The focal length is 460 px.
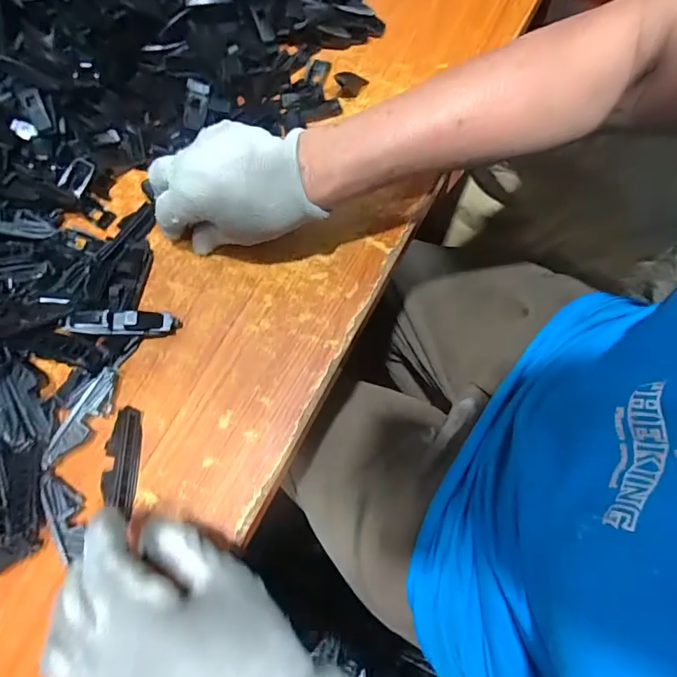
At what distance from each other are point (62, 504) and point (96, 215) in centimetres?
24.0

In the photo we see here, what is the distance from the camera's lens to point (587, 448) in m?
0.286

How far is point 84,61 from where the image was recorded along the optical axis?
1.277 ft

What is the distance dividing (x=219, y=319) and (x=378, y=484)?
0.197m

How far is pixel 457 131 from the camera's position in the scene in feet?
0.977

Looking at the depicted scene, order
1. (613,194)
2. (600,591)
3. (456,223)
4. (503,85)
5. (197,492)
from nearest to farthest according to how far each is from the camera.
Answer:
1. (600,591)
2. (503,85)
3. (197,492)
4. (613,194)
5. (456,223)

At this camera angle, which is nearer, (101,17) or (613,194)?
(101,17)

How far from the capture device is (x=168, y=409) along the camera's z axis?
0.345 meters

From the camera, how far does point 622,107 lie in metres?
0.295

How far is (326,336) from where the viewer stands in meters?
0.359

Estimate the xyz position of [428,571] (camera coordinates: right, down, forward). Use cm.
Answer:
(7.3, 18.8, 37.1)

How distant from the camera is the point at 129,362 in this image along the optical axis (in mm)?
359

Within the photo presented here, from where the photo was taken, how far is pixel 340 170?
1.000 ft

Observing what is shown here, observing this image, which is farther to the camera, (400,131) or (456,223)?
(456,223)

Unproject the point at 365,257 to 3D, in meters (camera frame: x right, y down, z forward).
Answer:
(0.022, -0.067, 0.379)

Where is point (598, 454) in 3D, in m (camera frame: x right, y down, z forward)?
(0.156, 0.069, 0.275)

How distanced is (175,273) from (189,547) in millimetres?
220

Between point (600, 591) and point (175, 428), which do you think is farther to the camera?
point (175, 428)

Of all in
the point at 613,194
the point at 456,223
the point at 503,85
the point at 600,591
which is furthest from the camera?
the point at 456,223

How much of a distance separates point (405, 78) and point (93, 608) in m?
0.477

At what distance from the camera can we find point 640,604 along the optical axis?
0.204 meters

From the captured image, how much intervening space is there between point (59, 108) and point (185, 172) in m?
0.183

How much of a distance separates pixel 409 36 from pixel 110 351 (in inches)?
16.14
